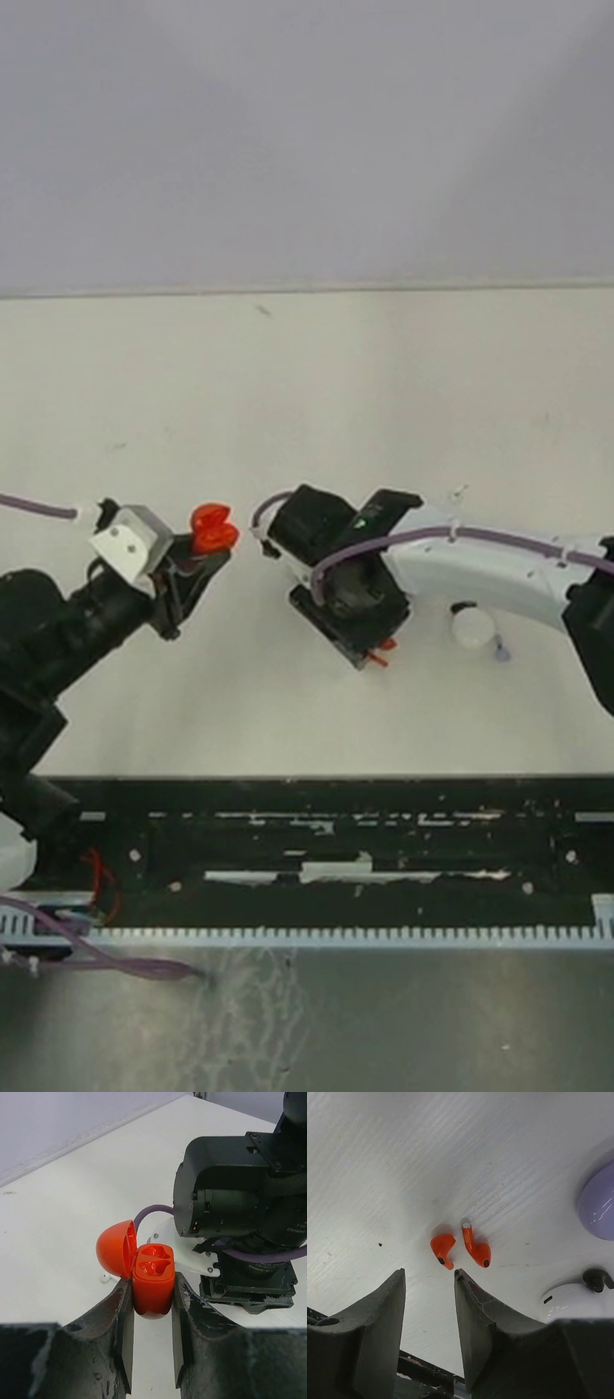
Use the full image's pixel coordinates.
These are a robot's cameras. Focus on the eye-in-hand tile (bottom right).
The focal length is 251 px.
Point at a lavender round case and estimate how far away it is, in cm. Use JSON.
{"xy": [608, 1207], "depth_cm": 12.9}
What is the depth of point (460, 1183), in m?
0.140
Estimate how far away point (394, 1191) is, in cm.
14.3
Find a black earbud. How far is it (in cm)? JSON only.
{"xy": [598, 1279], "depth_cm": 17.8}
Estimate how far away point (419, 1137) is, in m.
0.124
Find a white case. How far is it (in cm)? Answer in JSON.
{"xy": [570, 1299], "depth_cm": 18.4}
